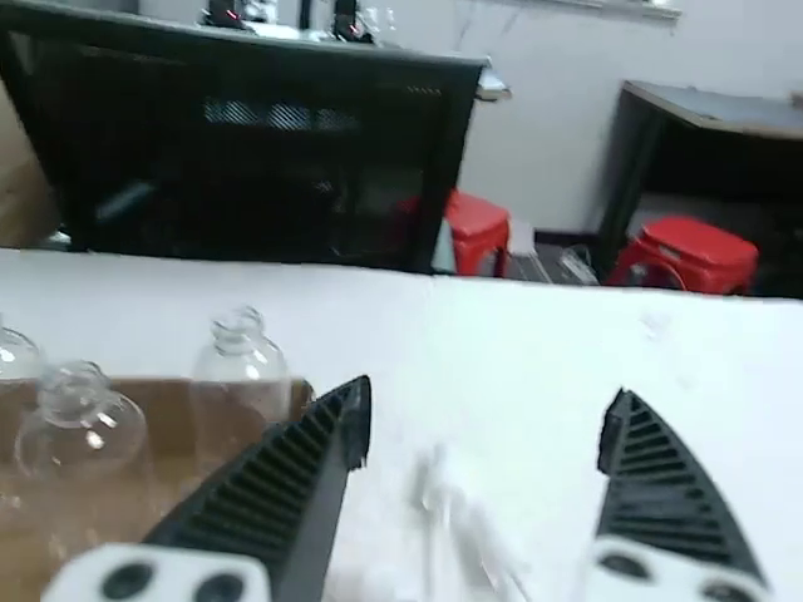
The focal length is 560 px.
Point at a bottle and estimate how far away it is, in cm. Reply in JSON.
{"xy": [241, 376], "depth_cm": 23.6}
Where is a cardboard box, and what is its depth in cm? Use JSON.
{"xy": [26, 565], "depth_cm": 24.8}
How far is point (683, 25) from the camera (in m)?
2.08
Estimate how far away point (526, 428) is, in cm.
36.4
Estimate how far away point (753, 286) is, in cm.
204.8
